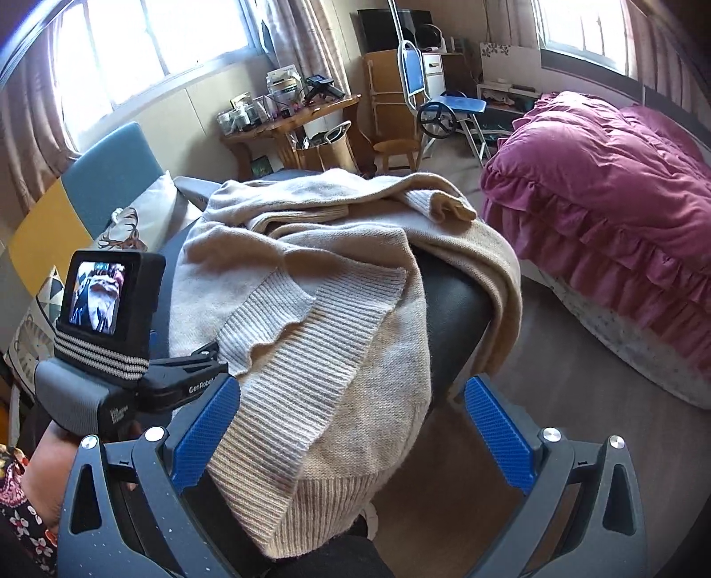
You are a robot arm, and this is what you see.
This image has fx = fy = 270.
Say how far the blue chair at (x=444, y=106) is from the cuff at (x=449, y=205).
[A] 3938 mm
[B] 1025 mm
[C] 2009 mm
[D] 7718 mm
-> B
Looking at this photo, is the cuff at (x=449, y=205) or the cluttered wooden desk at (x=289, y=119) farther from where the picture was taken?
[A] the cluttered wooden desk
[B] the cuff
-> A
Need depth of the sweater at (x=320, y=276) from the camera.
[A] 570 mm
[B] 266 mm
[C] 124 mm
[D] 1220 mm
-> B
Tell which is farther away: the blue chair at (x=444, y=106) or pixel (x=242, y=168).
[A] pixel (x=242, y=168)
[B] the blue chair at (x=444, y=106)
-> A
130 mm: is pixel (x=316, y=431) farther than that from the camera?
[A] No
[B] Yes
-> B
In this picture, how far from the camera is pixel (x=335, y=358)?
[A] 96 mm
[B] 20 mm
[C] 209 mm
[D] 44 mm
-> C
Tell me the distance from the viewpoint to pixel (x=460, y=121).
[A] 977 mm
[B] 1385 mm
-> A
